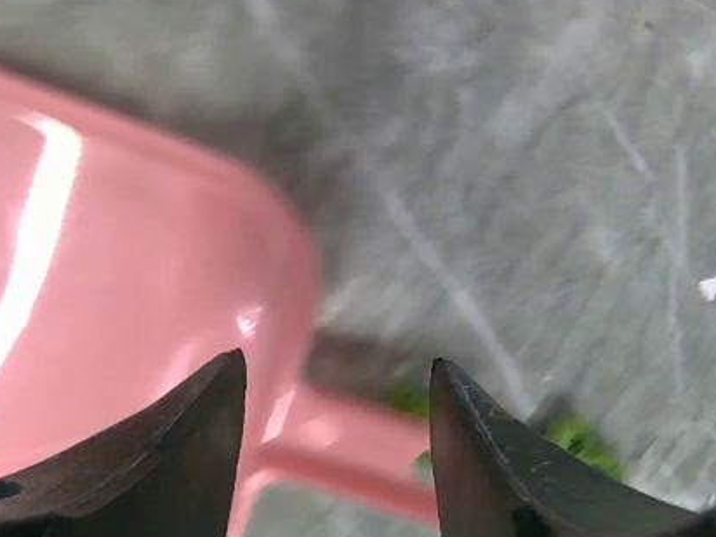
To have a horizontal scan of the image reach the pink dustpan located at 37,285 only after the scrap located at 576,433, should it begin at the left or right edge?
(A) right
(B) left
A
If I tell someone standing where the camera is to look left of the pink dustpan located at 37,285 to find the scrap located at 576,433, is that correct advice?
(A) yes
(B) no
B
Does a band rising from the image's bottom edge touch the pink dustpan located at 37,285 before it touches the scrap located at 576,433?
(A) yes
(B) no
B
Rotating the picture 90 degrees counterclockwise, which would sit farther right, the pink dustpan located at 37,285 or the scrap located at 576,433?
(A) the scrap
(B) the pink dustpan
A
